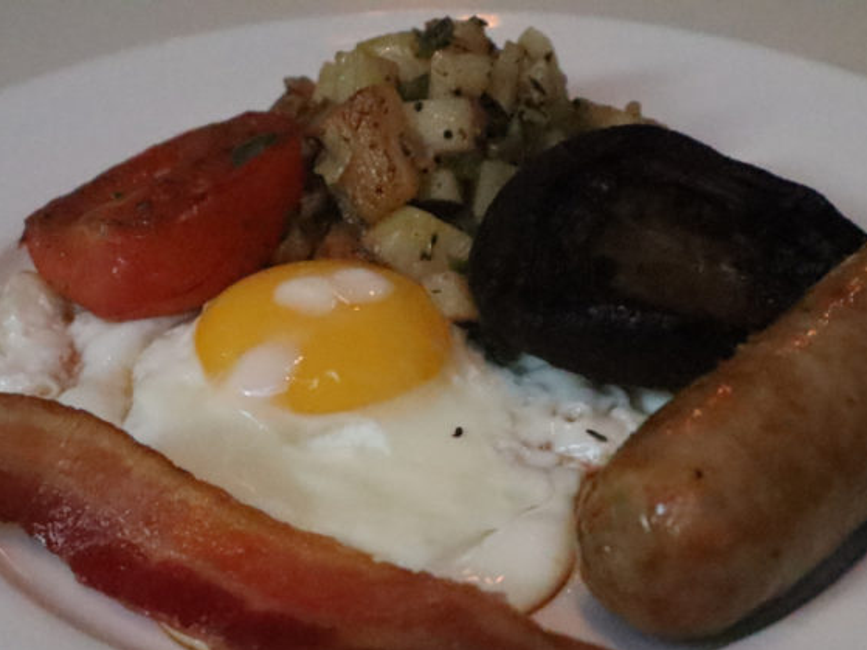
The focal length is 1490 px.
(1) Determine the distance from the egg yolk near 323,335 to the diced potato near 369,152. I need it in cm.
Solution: About 3.6 cm
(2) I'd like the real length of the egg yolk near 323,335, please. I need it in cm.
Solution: About 4.3 cm
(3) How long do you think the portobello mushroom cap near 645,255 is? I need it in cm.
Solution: About 6.3 cm
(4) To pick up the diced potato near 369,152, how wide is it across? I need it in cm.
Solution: About 1.6 cm
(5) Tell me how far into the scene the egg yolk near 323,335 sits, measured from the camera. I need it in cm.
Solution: About 24.8 cm
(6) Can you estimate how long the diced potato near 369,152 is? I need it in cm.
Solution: About 2.4 cm
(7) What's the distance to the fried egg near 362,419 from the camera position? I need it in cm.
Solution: About 24.5 cm
